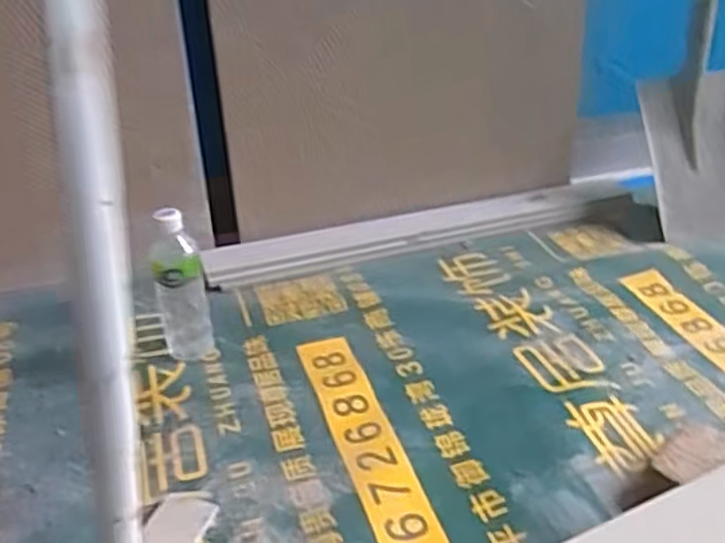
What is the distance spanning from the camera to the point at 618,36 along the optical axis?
1.925 m

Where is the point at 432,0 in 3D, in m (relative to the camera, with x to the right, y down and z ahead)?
(0.110, -0.424, 1.210)

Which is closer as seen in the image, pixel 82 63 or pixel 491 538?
pixel 82 63

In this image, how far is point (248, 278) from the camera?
3.823 ft

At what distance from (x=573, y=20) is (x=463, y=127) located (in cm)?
25.8

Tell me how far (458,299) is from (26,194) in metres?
0.624

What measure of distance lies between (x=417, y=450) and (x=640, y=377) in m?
0.302

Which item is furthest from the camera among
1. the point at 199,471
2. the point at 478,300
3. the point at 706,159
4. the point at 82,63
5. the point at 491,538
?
the point at 706,159

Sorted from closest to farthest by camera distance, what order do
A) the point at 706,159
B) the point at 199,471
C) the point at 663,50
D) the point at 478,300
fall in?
the point at 199,471 → the point at 478,300 → the point at 706,159 → the point at 663,50

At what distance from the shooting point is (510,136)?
1399 millimetres

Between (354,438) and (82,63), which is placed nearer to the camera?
(82,63)

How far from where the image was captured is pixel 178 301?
1011 mm

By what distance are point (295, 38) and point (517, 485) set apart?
0.777 meters

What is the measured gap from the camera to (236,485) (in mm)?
819

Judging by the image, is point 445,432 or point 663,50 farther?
point 663,50

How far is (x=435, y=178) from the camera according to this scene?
57.11 inches

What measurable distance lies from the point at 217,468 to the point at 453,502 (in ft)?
0.834

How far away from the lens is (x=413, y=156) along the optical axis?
1.423m

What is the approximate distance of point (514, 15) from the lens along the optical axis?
48.87 inches

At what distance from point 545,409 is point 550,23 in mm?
676

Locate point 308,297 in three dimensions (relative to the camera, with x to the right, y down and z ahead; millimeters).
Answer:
(-77, 38, 1118)

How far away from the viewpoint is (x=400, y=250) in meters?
1.221

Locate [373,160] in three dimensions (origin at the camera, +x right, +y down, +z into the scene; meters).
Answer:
(0.020, -0.202, 1.414)
